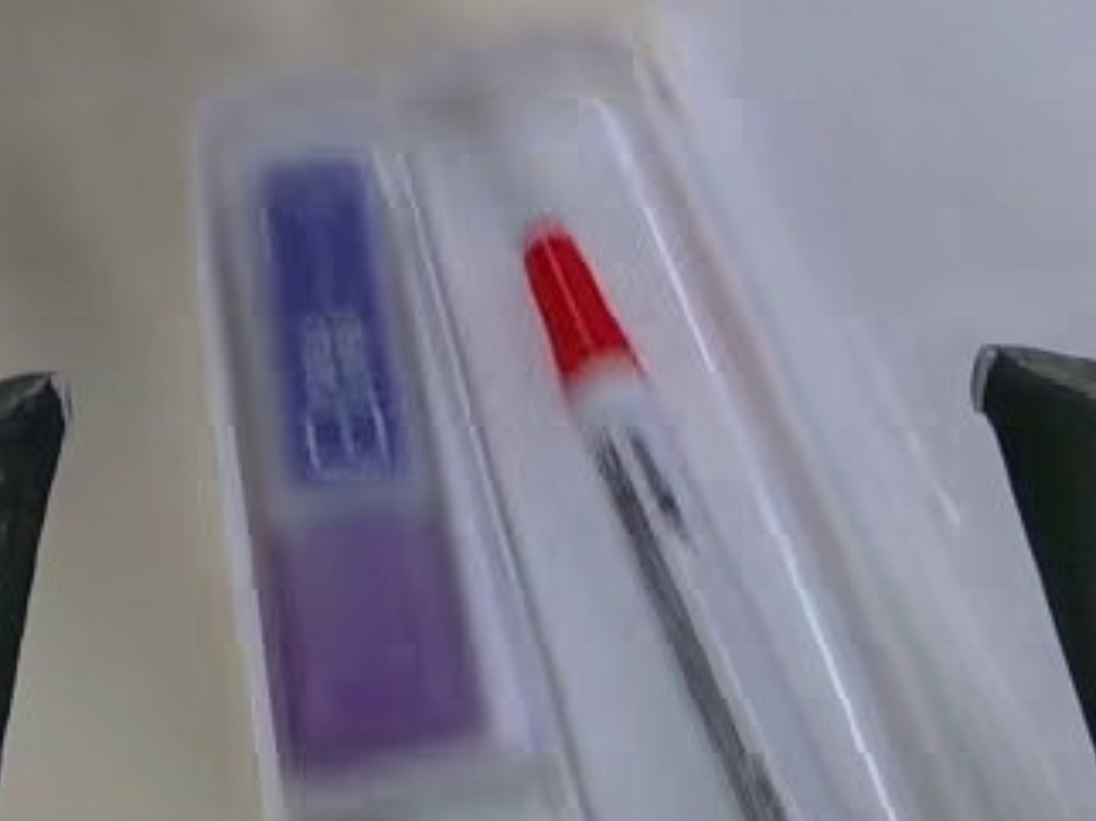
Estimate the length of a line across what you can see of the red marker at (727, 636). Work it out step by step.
Actual size ≈ 1.3 cm
Opposite edges: (675, 661), (758, 622)
Size in the image = √((758 - 675)² + (661 - 622)²) = 92 px
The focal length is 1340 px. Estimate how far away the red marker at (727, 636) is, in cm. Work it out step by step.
Distance = focal length · actual size / size in the image = 1340 · 1.3 / 92 = 18.9 cm
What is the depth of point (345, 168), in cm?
25.1
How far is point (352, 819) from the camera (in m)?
0.19
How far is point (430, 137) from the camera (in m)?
0.27
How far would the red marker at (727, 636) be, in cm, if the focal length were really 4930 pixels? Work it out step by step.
Distance = focal length · actual size / size in the image = 4930 · 1.3 / 92 = 69.7 cm
